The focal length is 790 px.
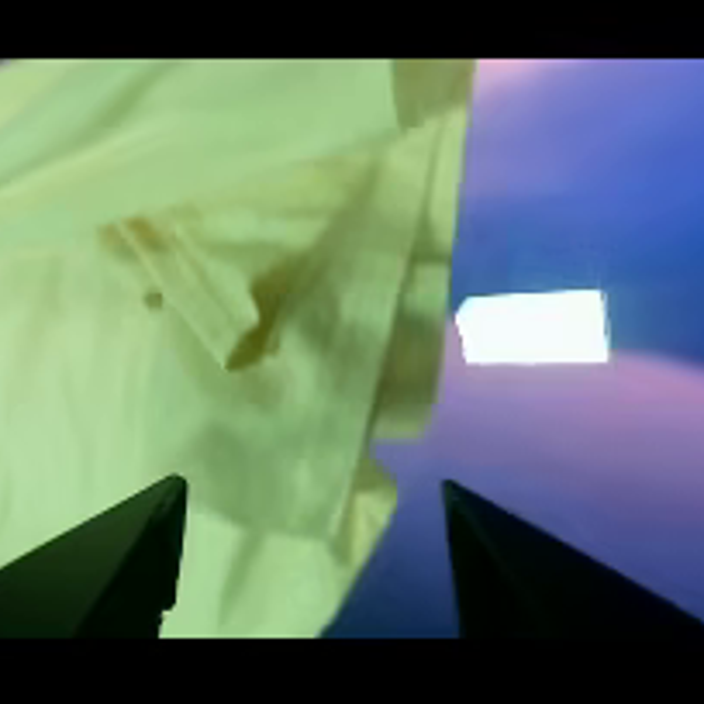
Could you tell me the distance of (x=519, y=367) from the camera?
30.0 cm

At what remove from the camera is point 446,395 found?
0.315 m

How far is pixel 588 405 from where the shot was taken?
0.292 meters

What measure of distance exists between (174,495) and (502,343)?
176 mm

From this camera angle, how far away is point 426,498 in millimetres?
329

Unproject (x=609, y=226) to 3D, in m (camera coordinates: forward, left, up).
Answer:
(0.275, -0.085, 0.042)

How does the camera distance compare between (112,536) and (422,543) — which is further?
(422,543)

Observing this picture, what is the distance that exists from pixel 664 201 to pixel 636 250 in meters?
0.017

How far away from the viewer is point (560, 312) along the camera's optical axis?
0.288 m

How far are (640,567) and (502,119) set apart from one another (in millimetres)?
168

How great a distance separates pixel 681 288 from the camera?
0.269m

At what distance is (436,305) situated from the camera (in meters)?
0.306

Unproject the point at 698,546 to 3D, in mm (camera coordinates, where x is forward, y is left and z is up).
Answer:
(284, -120, -68)

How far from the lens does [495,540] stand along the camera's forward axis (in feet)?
0.436

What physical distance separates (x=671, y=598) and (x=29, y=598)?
0.252 metres

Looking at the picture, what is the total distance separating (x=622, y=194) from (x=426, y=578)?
17.2 centimetres

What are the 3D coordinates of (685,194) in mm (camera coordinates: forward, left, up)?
(263, -105, 49)

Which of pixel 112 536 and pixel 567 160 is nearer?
pixel 112 536

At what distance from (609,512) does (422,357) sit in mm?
89

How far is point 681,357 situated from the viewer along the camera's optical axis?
0.273 metres
